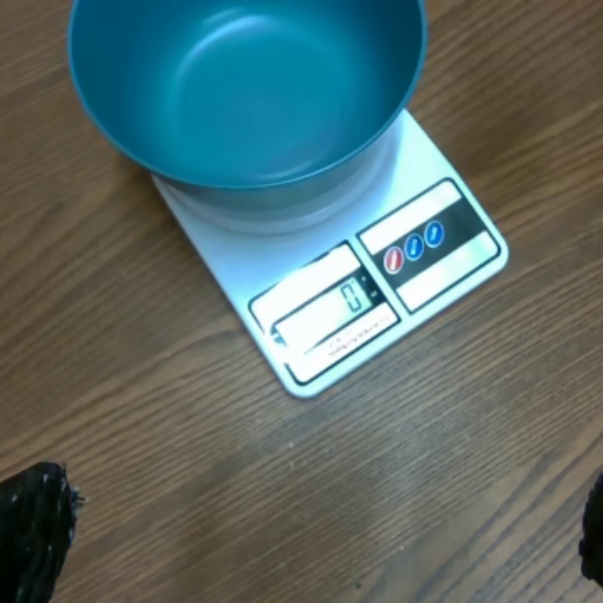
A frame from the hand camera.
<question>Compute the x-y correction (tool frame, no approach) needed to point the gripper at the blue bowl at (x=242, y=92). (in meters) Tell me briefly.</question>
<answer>Just 0.056 m left and 0.043 m up.</answer>
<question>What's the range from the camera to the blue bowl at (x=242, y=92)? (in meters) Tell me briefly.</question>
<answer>About 0.316 m from the camera.</answer>
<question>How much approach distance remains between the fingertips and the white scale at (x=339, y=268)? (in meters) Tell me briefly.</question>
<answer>0.217 m more.</answer>
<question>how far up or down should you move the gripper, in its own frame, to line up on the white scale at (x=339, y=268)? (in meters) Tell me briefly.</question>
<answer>It's 0.047 m down.</answer>
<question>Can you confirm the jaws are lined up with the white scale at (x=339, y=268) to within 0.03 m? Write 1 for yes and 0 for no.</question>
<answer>0</answer>
